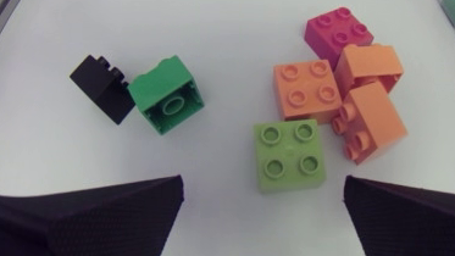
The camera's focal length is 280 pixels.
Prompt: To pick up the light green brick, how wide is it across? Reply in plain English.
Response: The light green brick is roughly 3.1 centimetres across.

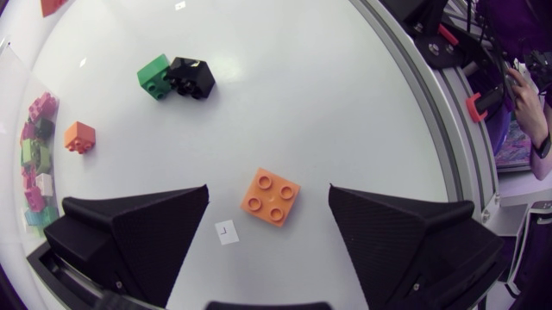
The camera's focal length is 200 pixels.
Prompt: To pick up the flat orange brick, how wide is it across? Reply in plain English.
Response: The flat orange brick is roughly 3.1 centimetres across.

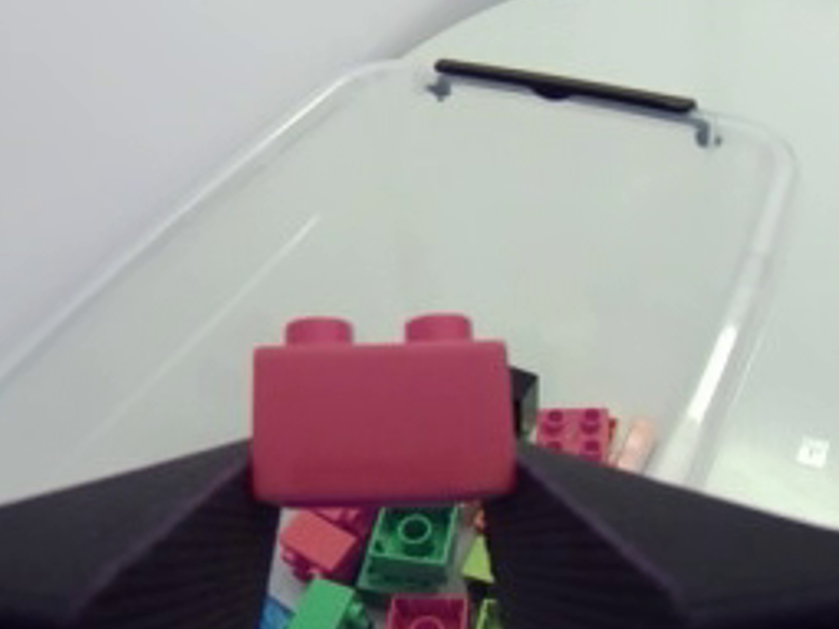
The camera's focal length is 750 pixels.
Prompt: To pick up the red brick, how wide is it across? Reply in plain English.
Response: The red brick is roughly 1.9 centimetres across.

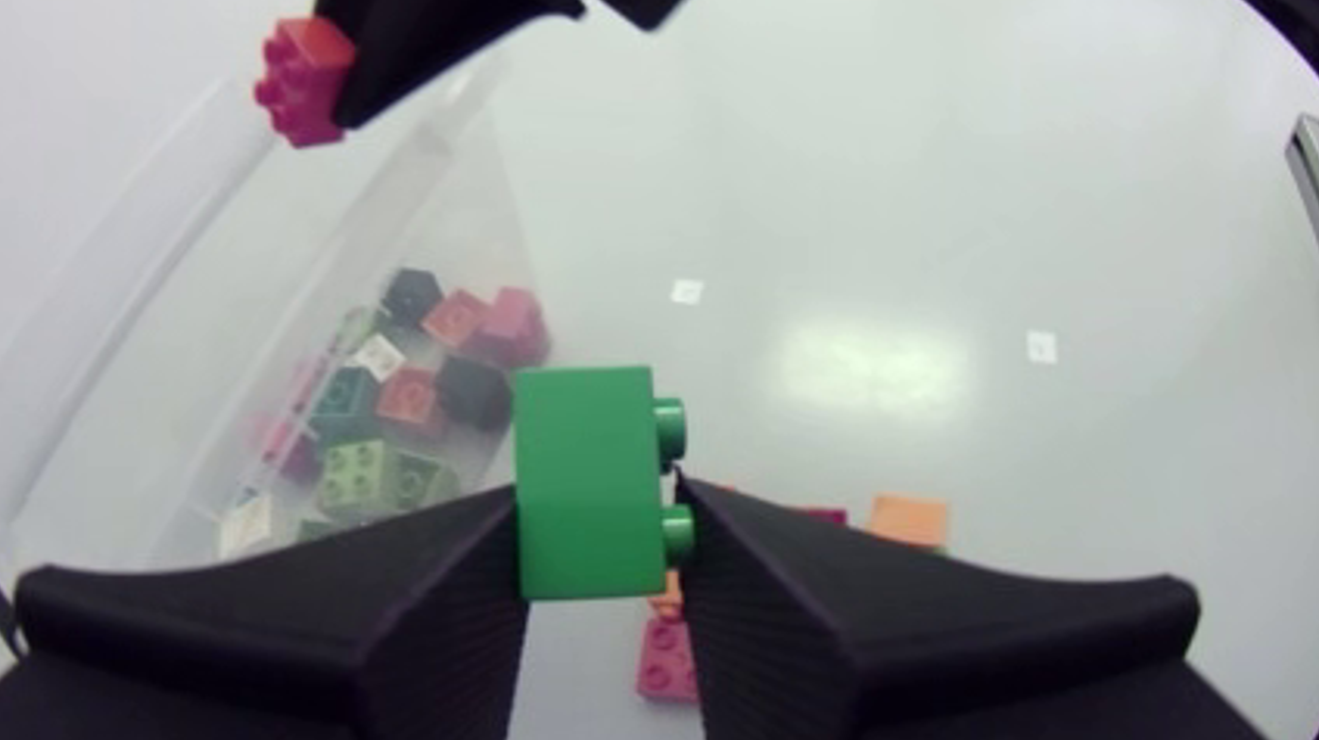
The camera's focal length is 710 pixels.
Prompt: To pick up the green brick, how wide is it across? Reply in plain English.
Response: The green brick is roughly 1.9 centimetres across.

